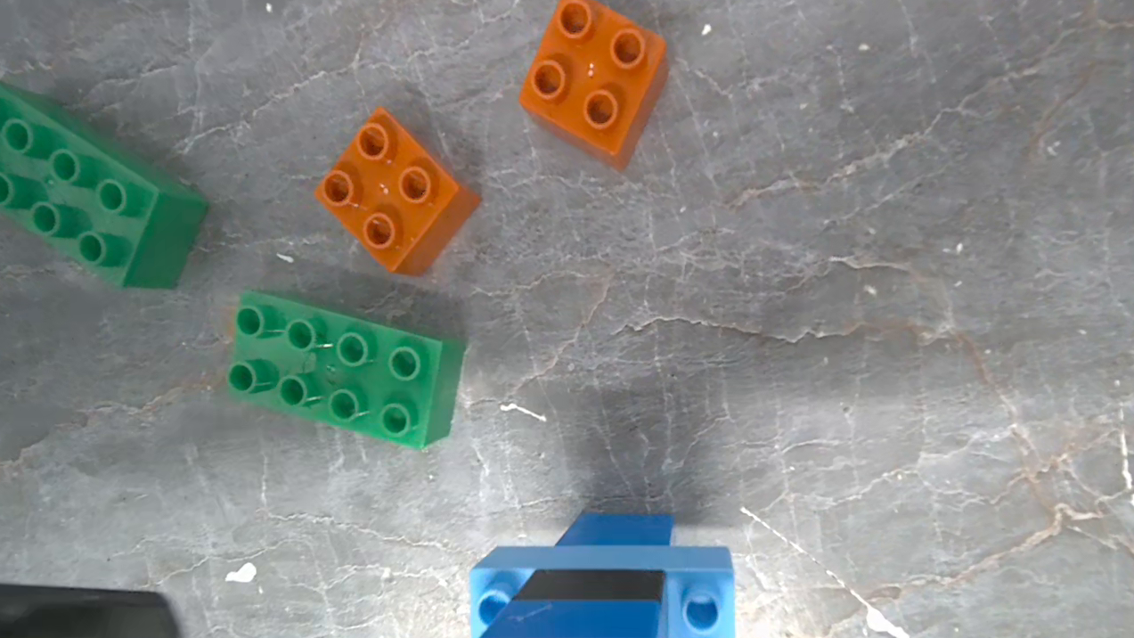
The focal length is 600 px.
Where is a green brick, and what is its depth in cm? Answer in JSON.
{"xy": [30, 159], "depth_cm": 17.9}
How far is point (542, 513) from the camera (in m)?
0.201
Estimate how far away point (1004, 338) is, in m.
0.184
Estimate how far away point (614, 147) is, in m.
0.167
